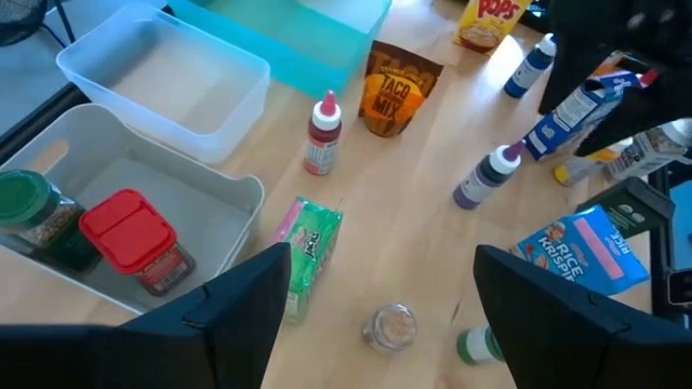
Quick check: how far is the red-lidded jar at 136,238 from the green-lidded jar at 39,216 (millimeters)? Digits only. 61
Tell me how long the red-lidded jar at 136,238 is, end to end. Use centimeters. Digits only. 9.6
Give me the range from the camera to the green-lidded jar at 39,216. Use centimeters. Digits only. 24.1
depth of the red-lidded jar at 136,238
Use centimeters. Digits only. 26.7
